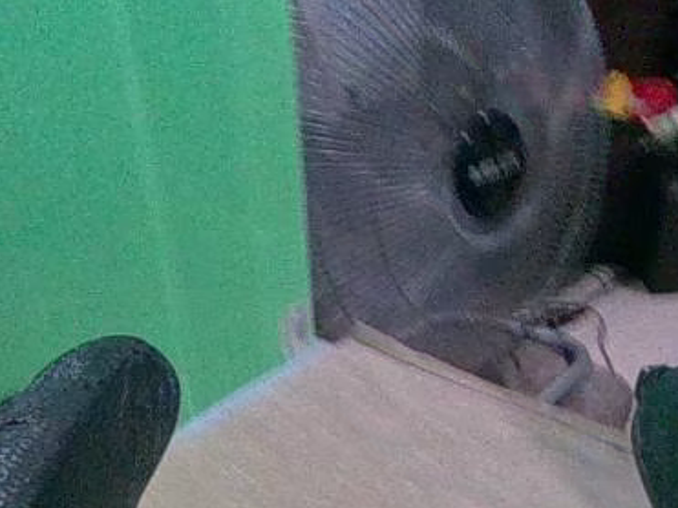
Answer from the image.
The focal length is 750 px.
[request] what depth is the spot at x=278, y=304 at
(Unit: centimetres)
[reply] 40.2 cm
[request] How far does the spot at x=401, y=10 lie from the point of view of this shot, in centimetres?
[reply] 61.7 cm
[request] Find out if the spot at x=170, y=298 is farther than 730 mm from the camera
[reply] nope
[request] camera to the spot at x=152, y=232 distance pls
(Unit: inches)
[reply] 12.9 in
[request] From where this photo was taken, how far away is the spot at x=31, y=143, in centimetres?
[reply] 27.9 cm
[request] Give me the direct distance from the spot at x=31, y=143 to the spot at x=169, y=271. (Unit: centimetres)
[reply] 8.5 cm
